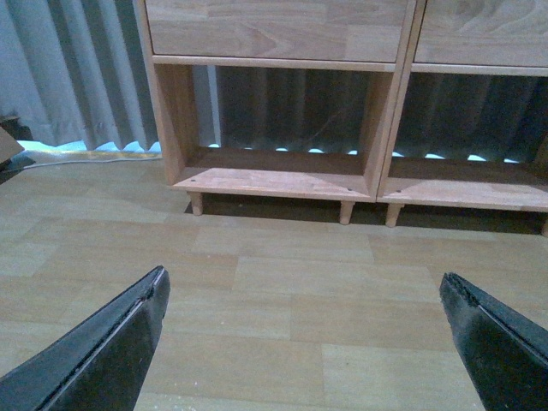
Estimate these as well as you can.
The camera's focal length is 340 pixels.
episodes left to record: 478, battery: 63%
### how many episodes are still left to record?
there are 478 episodes left to record.

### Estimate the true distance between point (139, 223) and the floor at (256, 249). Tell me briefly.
Somewhere around 369 millimetres.

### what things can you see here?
there are wooden shelf units on short legs, a bluish curtain, a plank floor, a pale cable and two dark gripper fingers.

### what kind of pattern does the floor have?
wood-look planks

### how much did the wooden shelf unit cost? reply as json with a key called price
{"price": "can't tell from the photo"}

